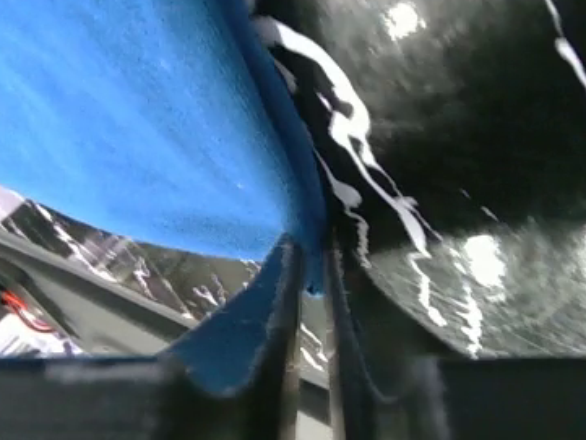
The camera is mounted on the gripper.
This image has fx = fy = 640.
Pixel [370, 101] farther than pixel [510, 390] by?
0.072 metres.
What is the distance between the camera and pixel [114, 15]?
0.116 metres.
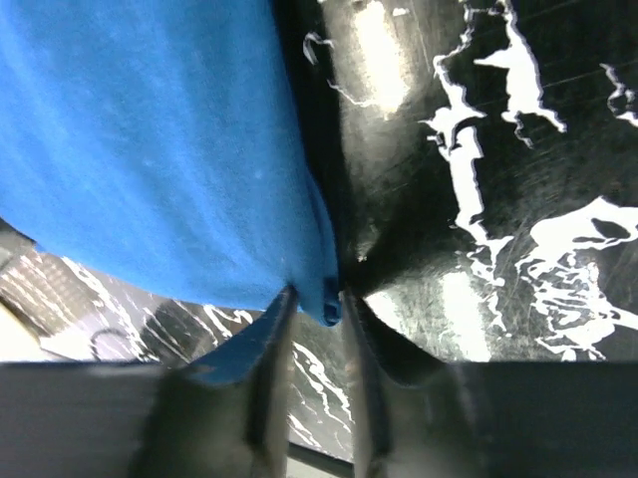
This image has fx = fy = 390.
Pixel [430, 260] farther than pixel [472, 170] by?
0.025 metres.
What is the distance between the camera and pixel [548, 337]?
0.118 metres.
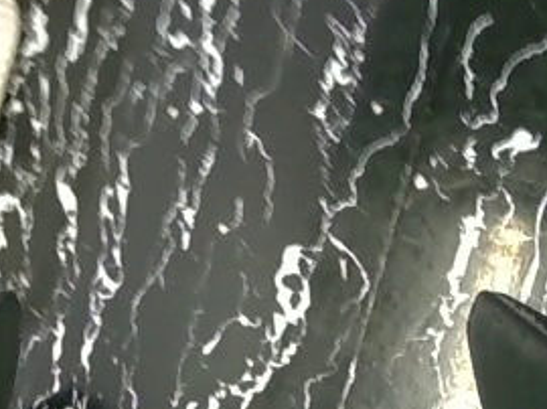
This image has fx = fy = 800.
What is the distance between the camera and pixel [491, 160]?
0.392 metres.
